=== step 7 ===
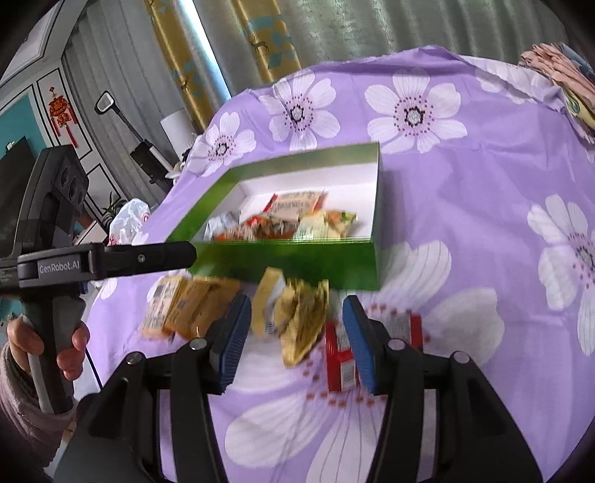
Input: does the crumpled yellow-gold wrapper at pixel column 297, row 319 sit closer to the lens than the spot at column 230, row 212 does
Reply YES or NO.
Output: YES
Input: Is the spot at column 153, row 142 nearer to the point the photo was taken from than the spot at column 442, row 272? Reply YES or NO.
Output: NO
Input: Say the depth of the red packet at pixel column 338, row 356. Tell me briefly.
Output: Around 0.162 metres.
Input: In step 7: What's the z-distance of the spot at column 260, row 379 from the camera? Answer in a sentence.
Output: It's 0.174 metres away.
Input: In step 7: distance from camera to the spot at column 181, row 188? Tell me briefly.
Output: Depth: 0.604 metres.
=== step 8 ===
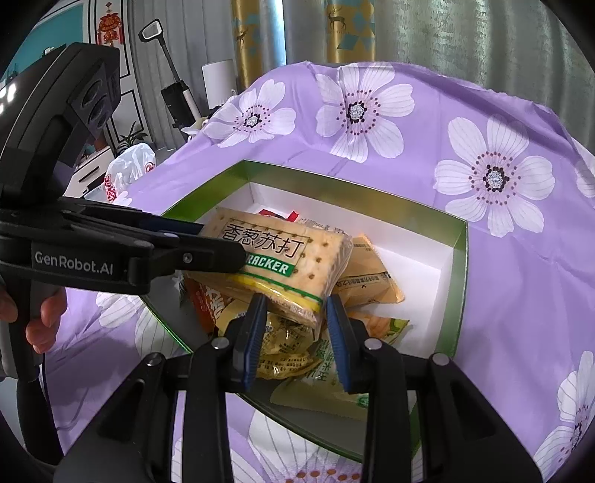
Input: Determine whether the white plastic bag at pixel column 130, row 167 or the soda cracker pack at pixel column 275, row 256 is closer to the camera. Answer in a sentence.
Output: That would be the soda cracker pack.
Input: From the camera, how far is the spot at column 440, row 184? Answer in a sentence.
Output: Its depth is about 0.335 metres.
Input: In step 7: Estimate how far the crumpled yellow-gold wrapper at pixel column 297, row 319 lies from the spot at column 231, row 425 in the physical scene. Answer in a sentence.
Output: It comes to 0.117 metres.
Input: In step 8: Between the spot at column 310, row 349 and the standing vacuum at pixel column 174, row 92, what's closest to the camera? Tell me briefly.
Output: Should be the spot at column 310, row 349.
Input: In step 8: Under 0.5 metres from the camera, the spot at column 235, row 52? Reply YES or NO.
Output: NO
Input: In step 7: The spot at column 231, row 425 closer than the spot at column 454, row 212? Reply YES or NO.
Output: YES
